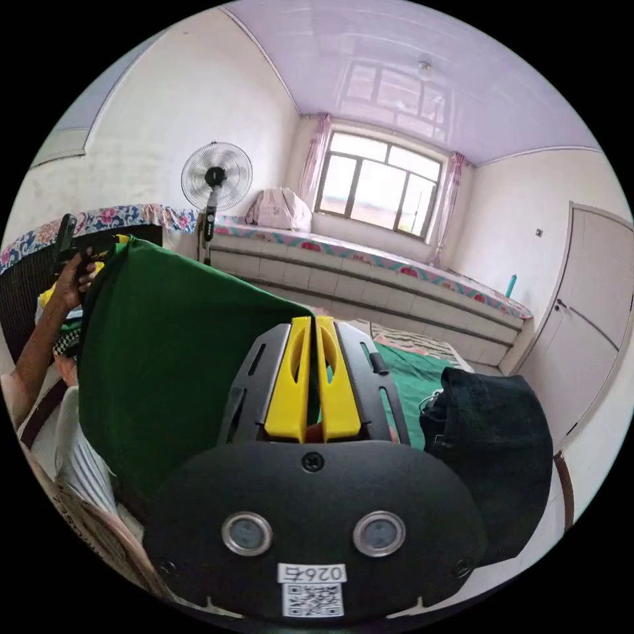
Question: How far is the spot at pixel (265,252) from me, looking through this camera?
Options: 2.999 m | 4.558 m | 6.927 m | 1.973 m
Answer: 1.973 m

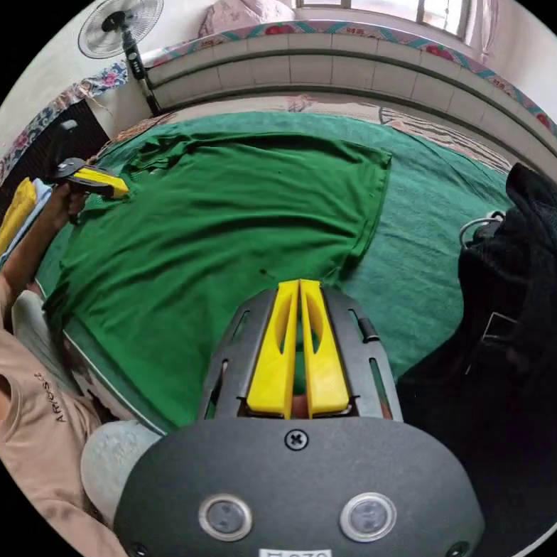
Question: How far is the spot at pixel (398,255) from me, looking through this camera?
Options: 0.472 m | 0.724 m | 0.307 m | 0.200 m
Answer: 0.307 m

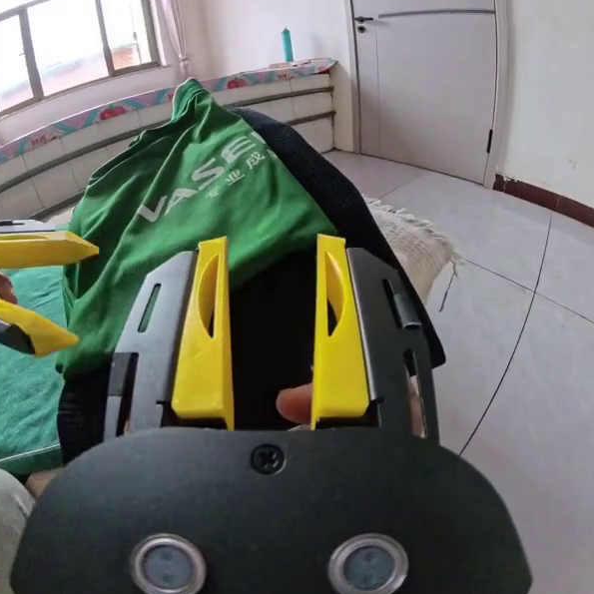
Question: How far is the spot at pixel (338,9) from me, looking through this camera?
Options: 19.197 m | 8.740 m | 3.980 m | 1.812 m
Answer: 1.812 m

